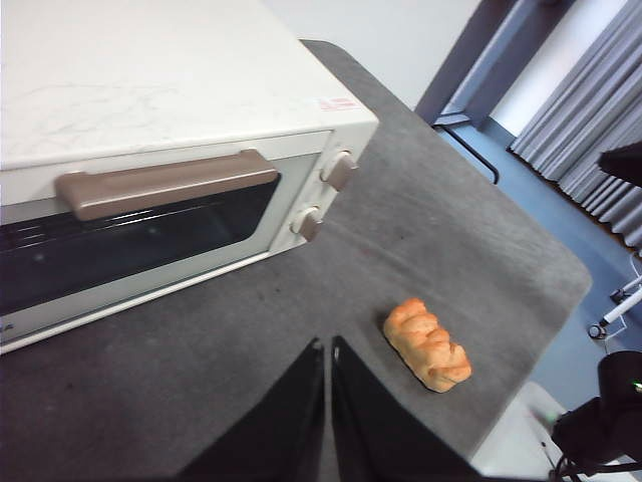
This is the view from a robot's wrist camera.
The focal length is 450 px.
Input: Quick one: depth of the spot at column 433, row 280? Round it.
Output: 25 in.
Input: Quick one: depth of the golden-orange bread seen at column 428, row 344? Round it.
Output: 19 in.
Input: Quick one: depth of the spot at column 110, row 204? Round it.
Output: 9 in.
